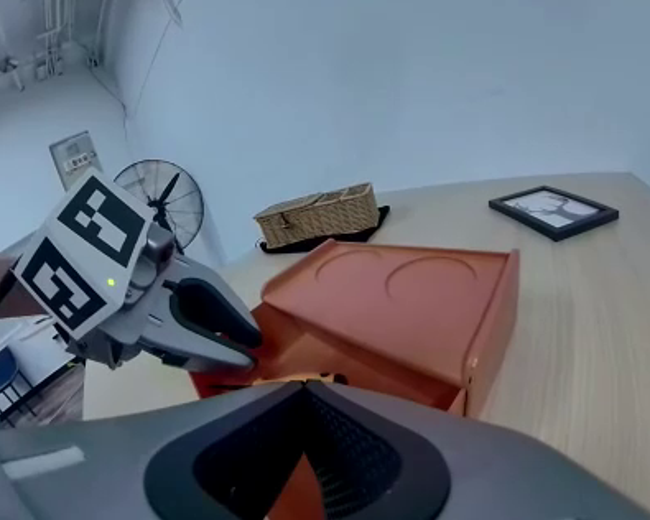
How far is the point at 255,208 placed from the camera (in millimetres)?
1438

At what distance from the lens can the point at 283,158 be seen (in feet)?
3.606

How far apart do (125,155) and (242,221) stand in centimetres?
197.7

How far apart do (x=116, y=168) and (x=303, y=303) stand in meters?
3.110

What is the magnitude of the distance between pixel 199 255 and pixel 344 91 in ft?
7.315

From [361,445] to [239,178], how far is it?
1.518 m

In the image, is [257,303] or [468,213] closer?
[257,303]

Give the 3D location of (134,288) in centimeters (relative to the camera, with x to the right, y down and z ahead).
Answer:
(-13.3, 2.0, 14.6)

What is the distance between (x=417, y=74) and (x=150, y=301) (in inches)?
32.50

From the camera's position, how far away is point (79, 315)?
111mm

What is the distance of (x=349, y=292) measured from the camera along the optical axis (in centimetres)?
25.0

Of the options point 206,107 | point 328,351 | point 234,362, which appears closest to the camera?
point 234,362

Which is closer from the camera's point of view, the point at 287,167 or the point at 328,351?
the point at 328,351

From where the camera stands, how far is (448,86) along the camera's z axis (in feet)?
1.892

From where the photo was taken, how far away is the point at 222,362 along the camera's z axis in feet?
0.588

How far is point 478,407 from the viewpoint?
0.146m

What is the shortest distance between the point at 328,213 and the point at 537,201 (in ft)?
1.457

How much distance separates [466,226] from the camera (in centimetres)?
43.8

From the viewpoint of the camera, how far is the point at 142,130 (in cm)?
196.3

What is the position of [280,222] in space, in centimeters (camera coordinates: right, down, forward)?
(-11.3, -9.5, 62.4)

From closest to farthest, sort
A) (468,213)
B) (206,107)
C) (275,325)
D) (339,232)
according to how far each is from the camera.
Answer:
(275,325) → (468,213) → (339,232) → (206,107)

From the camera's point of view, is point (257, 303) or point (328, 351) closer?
point (328, 351)

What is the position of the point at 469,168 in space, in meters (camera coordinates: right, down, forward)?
(0.431, -0.270, 0.664)
